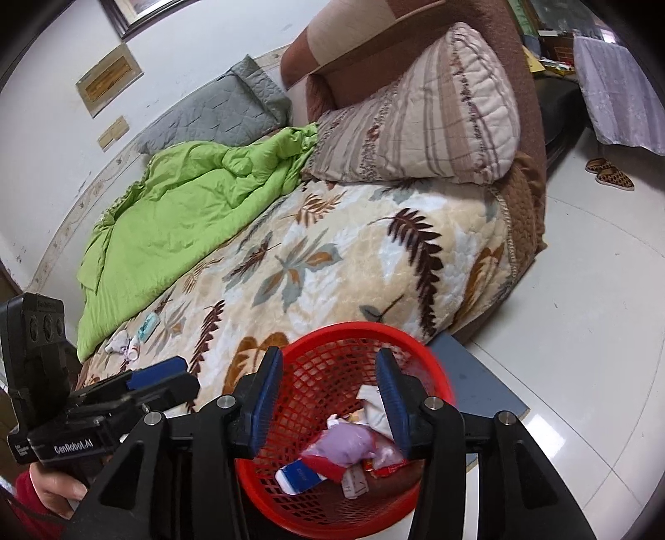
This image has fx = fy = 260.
point-to-point distance pixel (436, 171)–the green quilt at (187, 200) = 800mm
the green quilt at (187, 200) depth value = 766mm
pixel (363, 121) to pixel (215, 264) straight line = 508mm
